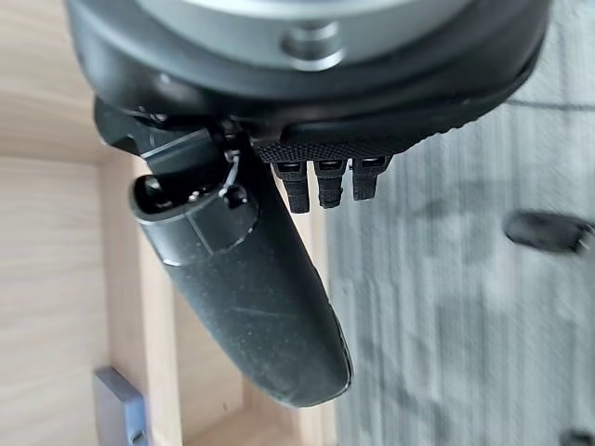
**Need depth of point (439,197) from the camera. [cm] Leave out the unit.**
58

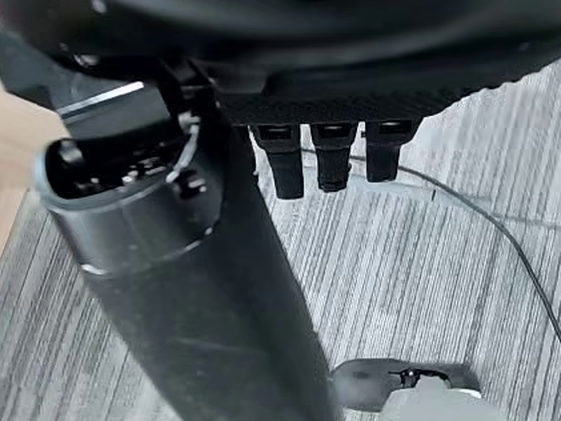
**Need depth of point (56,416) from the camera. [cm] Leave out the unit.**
67

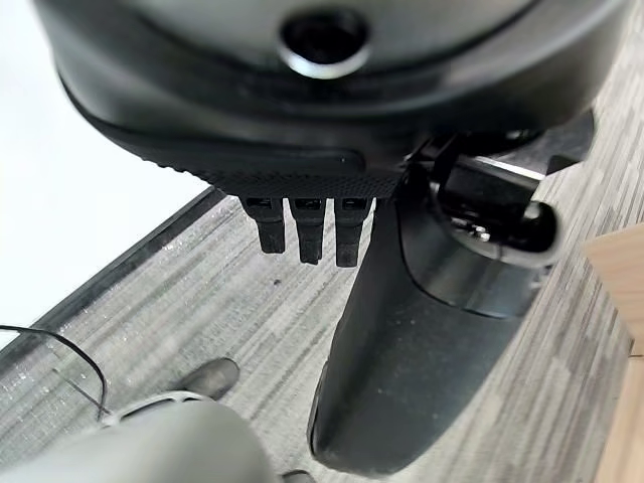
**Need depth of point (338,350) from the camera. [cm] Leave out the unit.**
9

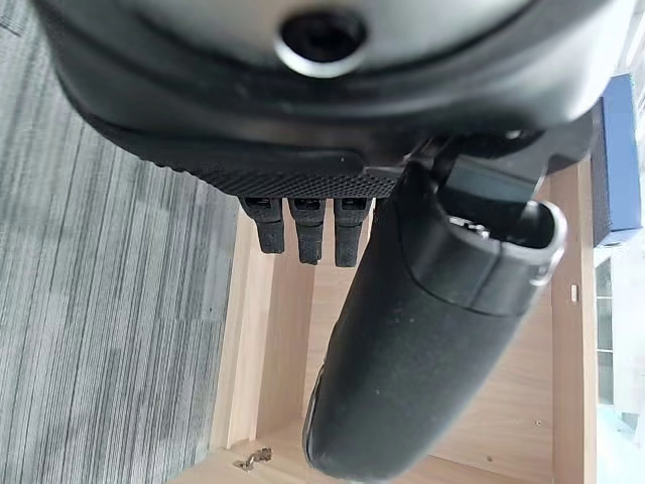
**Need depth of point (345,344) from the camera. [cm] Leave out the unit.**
7

